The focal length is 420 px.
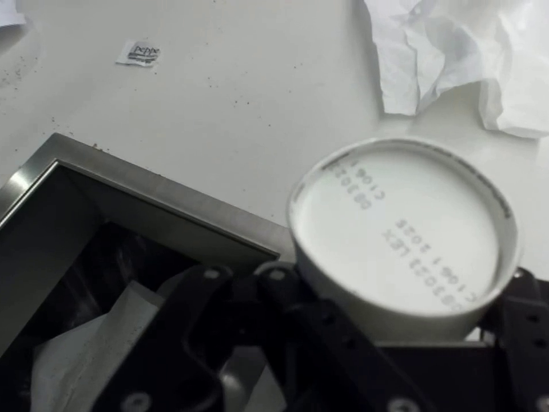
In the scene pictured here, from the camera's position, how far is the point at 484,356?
0.091 metres

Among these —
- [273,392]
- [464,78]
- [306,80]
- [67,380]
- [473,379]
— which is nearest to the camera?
[473,379]

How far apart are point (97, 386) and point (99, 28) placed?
29.2 centimetres

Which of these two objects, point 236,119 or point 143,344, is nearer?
point 143,344

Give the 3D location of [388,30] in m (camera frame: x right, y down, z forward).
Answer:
(0.079, -0.122, 0.288)

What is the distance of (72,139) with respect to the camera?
27.5cm

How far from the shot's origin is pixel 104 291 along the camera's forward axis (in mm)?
459

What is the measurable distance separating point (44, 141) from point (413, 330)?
261 mm

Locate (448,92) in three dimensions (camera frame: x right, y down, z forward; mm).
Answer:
(121, -78, 285)

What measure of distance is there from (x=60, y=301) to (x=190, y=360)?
1.294ft

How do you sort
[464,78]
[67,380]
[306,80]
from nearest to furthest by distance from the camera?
[464,78], [306,80], [67,380]

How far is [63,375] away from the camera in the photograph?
39.4 centimetres

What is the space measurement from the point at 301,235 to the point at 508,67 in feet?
0.773

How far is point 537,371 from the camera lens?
0.075 m

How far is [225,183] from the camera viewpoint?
0.258 metres

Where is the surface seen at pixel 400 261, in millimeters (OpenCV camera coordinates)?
(34, 15, 112)

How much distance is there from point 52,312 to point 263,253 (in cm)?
29.1

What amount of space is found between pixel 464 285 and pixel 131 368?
8.2cm

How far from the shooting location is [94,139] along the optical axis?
278mm

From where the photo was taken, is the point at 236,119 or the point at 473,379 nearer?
the point at 473,379

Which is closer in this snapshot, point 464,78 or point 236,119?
point 464,78

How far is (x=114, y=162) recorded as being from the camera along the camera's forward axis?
265 mm

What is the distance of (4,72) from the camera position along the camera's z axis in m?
0.309
